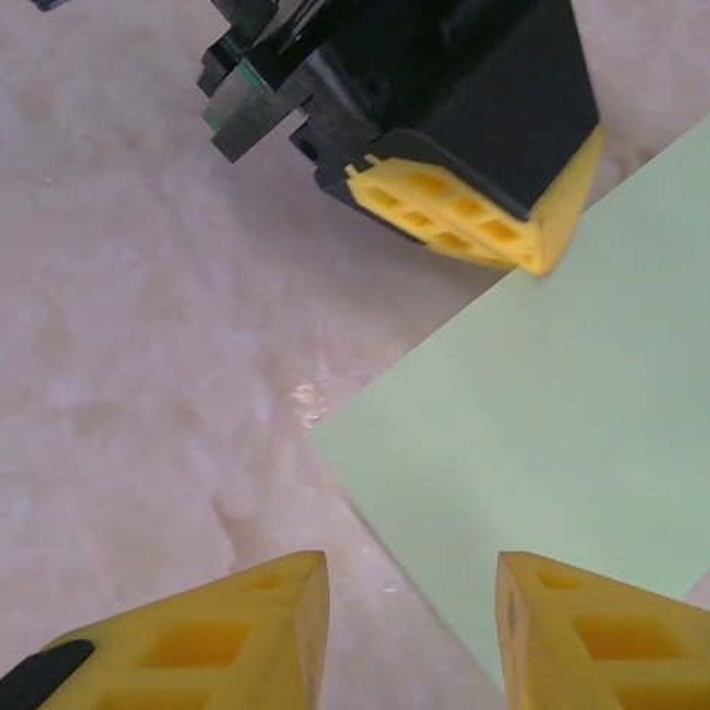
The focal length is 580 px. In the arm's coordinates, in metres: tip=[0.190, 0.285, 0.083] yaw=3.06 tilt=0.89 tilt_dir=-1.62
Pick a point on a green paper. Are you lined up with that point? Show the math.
Green paper: pixel (605, 417)
Spot straight below the gripper: (423, 603)
Gap right in the image ≈ 0.055 m
Gap up in the image ≈ 0.052 m
Image right, in the arm's axes = (cos(yaw), sin(yaw)) = (cos(3.06), sin(3.06)) = (-0.997, 0.082)
Image up, in the arm's axes = (-sin(yaw), cos(yaw)) = (-0.082, -0.997)
Move = gap right × image right + gap up × image up = 0.055 × (-0.997, 0.082) + 0.052 × (-0.082, -0.997) = (-0.059, -0.047) m
Goal = tip + move = (0.190, 0.285) + (-0.059, -0.047) = (0.131, 0.238) m
Length of the move = √((-0.059)² + (-0.047)²) = 0.075 m
Lined up (within 0.02 m)? 0.075 ≥ 0.02, so no
